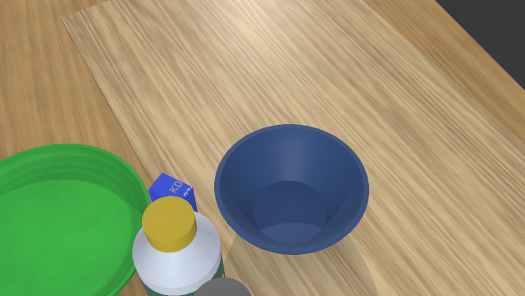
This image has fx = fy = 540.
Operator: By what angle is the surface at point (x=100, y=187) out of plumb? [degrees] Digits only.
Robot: 90
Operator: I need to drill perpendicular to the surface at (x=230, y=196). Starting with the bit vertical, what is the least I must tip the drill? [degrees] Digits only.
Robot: 59
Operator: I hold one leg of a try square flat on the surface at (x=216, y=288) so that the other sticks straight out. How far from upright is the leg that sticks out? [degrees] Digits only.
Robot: 0
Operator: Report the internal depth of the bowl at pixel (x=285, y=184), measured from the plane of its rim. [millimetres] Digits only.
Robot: 40
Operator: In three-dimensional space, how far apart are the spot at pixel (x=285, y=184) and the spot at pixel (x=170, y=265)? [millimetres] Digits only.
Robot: 160
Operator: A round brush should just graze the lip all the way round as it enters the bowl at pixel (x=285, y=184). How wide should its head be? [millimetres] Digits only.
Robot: 108
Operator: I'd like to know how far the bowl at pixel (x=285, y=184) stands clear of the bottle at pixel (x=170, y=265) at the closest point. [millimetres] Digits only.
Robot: 17
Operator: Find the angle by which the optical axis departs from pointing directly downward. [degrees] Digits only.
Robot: 38
